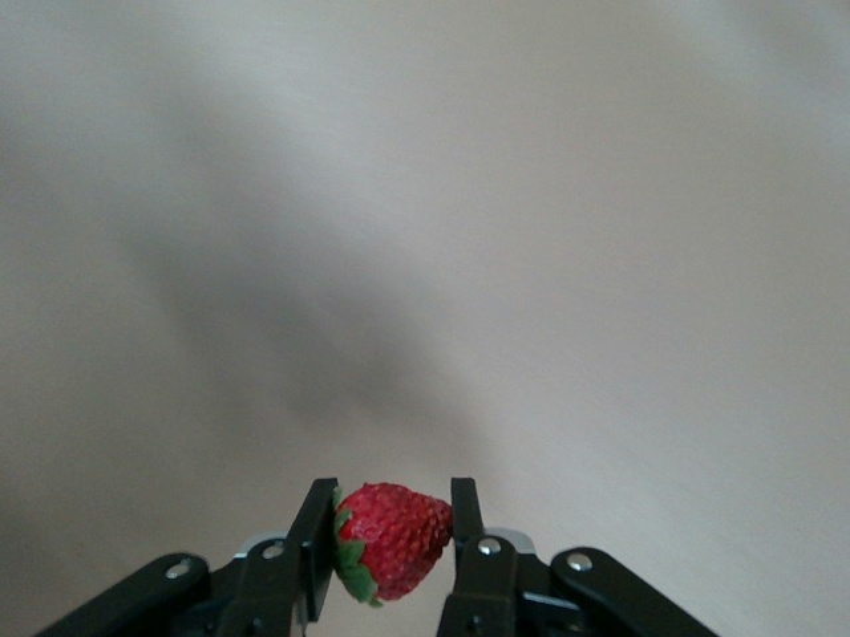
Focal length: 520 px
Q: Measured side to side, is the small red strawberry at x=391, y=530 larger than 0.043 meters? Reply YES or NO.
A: NO
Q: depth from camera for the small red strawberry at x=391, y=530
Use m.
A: From where the picture was taken, the small red strawberry at x=391, y=530 is about 0.133 meters away.
